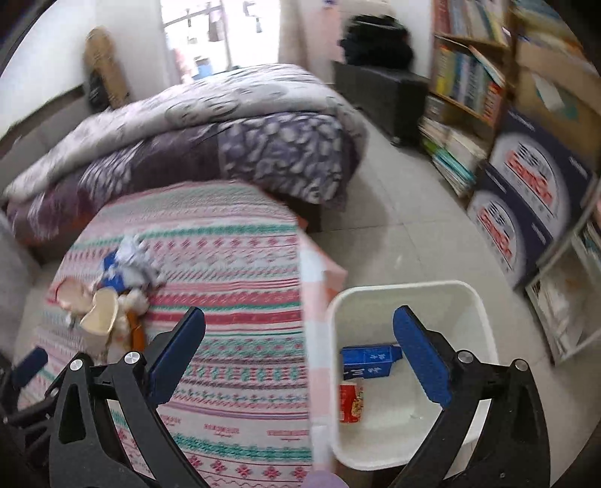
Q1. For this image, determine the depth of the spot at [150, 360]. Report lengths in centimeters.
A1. 6.4cm

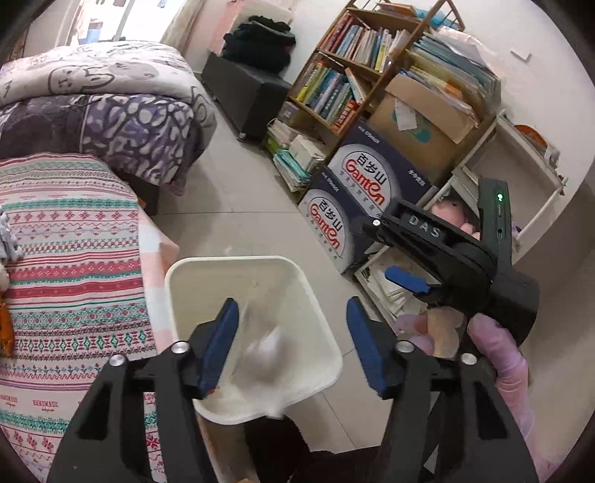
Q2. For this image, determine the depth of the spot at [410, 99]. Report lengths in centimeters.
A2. 56.0cm

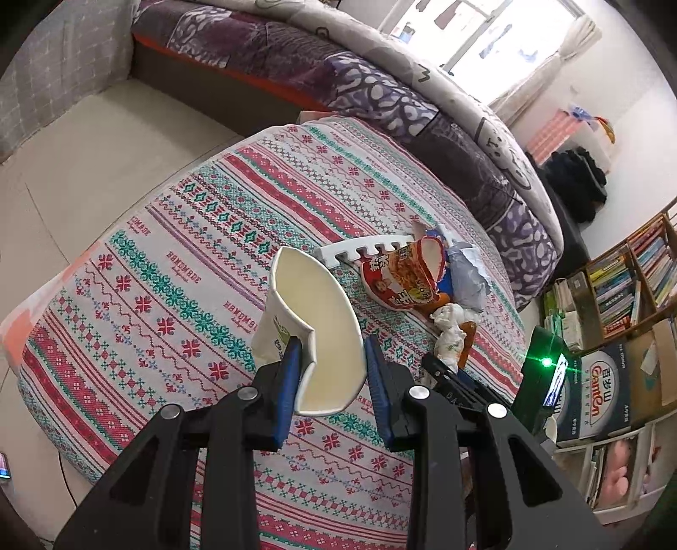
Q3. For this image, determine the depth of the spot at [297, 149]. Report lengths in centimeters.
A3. 33.6cm

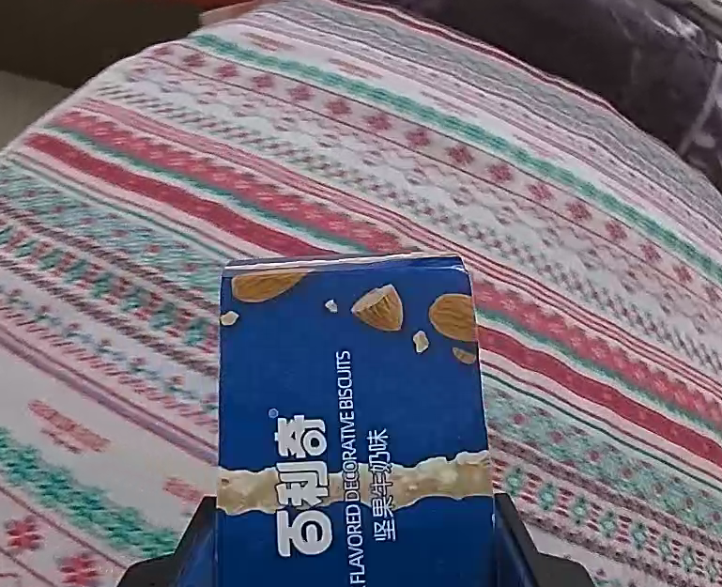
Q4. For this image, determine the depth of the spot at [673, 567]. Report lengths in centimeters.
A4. 23.1cm

